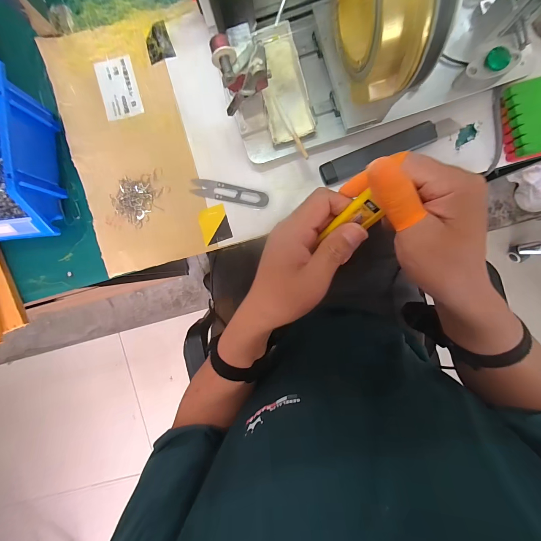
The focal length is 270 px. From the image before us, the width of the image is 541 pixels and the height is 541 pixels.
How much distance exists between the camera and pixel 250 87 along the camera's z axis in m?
0.238

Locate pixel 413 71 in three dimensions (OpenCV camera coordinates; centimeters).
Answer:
(10.1, -14.0, 19.0)

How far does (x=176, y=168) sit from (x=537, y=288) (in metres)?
1.347

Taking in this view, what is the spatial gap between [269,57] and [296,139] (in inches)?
4.10

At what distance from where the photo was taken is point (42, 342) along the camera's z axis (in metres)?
1.318

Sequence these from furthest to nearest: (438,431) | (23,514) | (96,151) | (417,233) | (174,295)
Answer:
(23,514) → (174,295) → (96,151) → (438,431) → (417,233)

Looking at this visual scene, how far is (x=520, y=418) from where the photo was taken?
0.266 m

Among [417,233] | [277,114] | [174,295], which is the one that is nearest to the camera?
[417,233]

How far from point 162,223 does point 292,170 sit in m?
0.185

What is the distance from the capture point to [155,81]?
355mm

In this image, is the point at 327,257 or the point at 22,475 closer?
the point at 327,257

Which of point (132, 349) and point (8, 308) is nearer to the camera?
point (8, 308)

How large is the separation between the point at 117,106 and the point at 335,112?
0.285 meters

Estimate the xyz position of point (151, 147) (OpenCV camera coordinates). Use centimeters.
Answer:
(-15.7, -16.2, 35.8)

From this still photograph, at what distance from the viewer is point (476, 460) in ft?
0.640

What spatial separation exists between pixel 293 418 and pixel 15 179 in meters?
0.381

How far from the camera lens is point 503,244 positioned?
3.341 feet

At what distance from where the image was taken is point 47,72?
0.355 m

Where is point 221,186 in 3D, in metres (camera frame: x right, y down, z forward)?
(-0.063, -0.108, 0.350)

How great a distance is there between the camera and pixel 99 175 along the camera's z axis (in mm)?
357

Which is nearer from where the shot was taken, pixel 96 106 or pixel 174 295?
pixel 96 106

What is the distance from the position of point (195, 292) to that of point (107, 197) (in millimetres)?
813

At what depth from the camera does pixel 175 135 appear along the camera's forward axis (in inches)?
13.80
